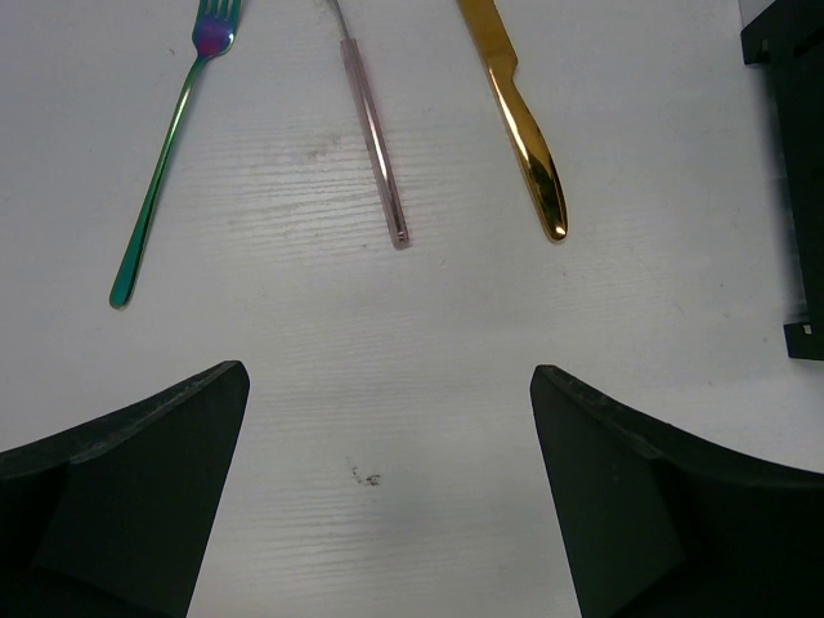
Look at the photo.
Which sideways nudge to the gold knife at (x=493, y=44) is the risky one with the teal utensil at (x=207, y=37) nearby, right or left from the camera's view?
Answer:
left
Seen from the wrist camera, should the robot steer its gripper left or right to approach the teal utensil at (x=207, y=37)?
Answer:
left
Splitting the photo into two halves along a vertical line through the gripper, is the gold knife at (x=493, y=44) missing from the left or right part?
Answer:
left
